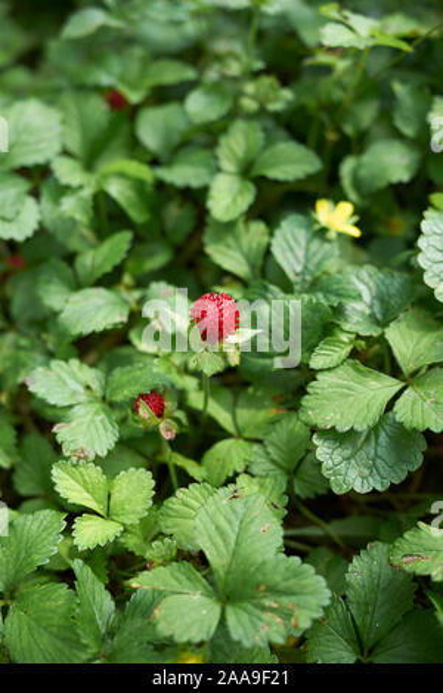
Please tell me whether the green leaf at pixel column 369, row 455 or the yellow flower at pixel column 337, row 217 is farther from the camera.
The yellow flower
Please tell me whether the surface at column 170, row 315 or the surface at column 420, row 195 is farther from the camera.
The surface at column 420, row 195
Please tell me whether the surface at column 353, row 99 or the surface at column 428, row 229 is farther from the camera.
The surface at column 353, row 99
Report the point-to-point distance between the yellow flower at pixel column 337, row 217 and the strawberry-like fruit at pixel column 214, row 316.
5.9 centimeters
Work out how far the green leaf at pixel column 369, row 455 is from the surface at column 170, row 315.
6.4 centimeters
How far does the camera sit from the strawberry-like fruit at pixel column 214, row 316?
22.6 centimeters
